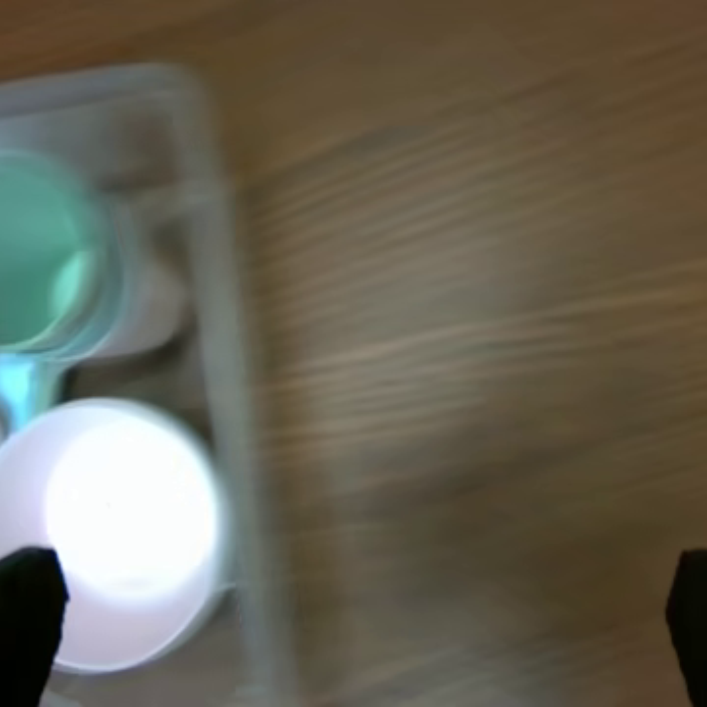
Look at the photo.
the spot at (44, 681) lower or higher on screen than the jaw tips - Lower.
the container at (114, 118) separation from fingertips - 34 centimetres.
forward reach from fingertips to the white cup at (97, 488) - 19 centimetres.
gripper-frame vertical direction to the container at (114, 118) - Up.
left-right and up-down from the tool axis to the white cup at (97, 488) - Left by 13 centimetres, then down by 12 centimetres.
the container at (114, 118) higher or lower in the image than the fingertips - Higher.
